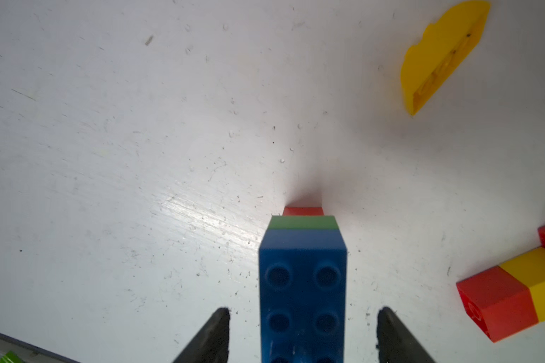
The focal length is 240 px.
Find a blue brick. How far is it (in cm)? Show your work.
Pixel: (303, 261)
Endpoints: (260, 306), (345, 306)
Apparent span = 345 - 260 = 85 px
Real span ≈ 3.0 cm
Distance from the camera = focal length * real span / apparent span = 240 * 3.0 / 85 = 8.5 cm
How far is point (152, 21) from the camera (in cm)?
17.1
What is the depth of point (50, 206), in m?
0.20
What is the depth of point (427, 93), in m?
0.17
